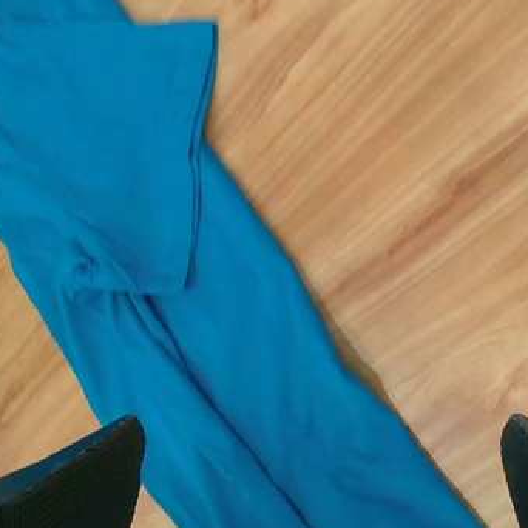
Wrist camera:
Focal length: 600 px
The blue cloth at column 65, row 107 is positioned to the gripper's left.
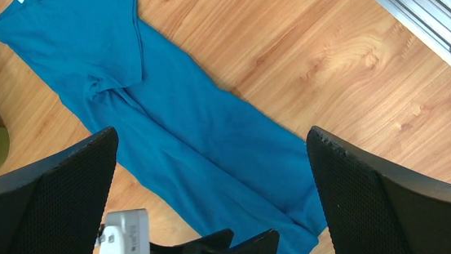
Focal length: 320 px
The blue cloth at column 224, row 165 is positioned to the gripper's right.
